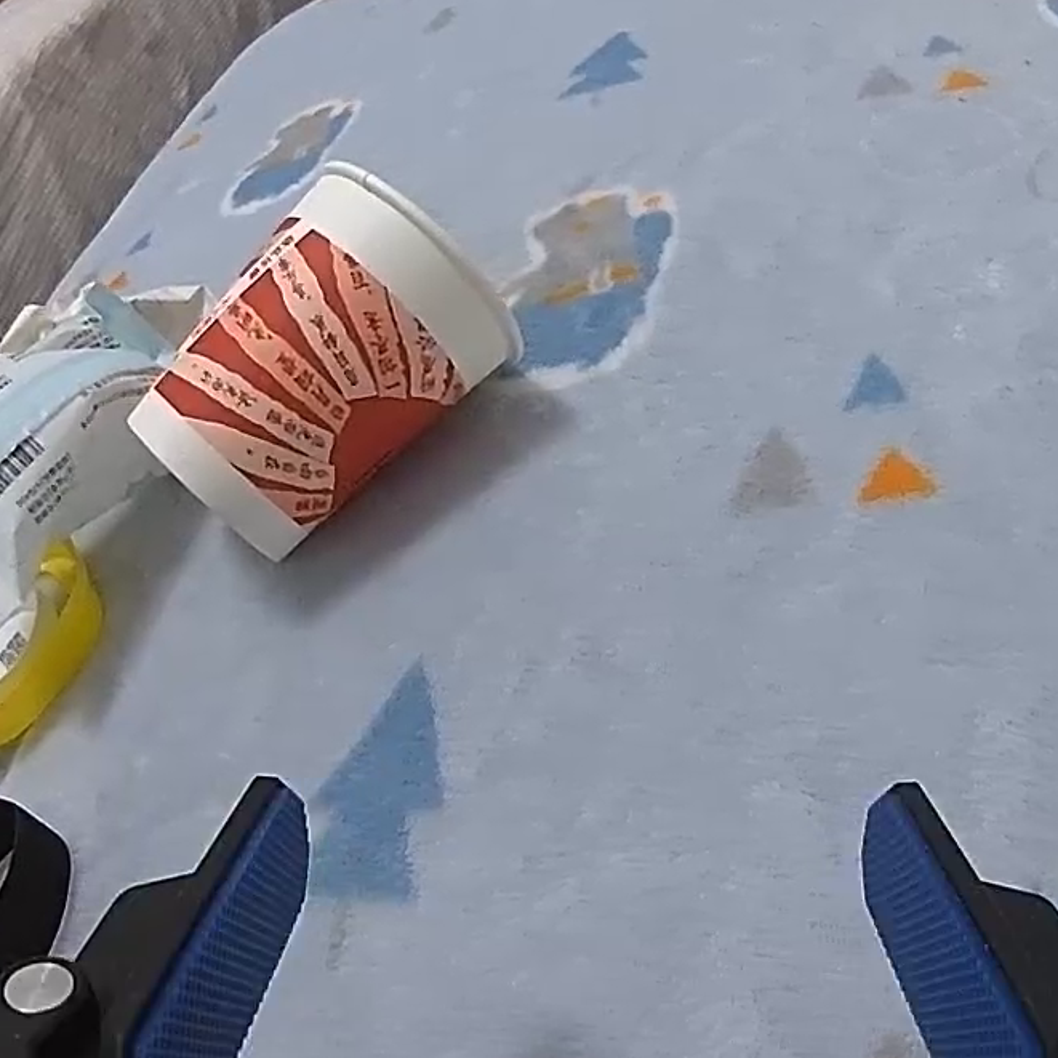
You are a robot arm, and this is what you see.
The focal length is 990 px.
Q: Which way should the red-and-white paper cup at column 359, row 327 slide to get closer to the centre of the photo, right or left?
A: right
Q: Would you be wrong to say the red-and-white paper cup at column 359, row 327 is in neither the centre nor the left of the picture?
A: yes
